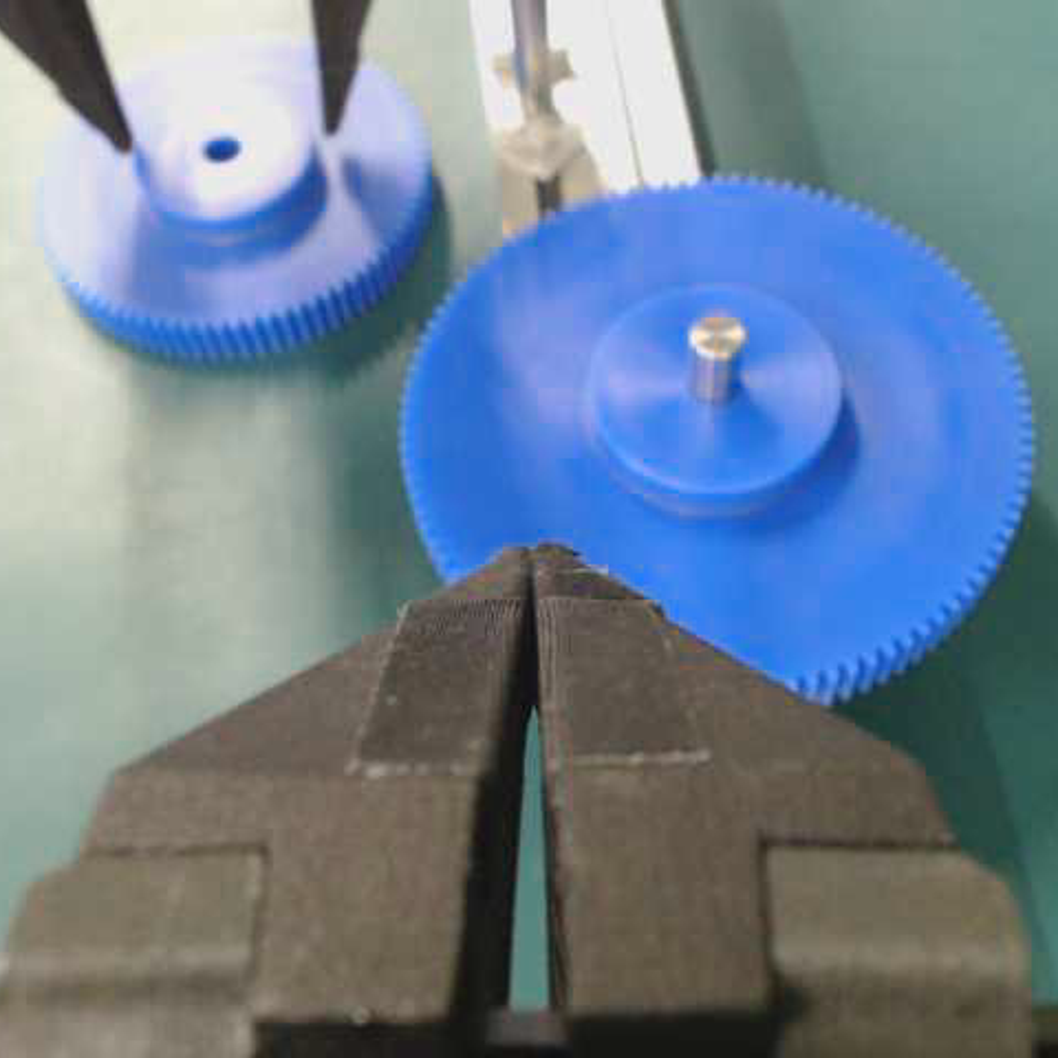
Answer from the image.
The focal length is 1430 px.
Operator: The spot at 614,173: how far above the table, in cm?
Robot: roughly 2.0 cm
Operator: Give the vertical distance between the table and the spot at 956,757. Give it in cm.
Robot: roughly 0.0 cm
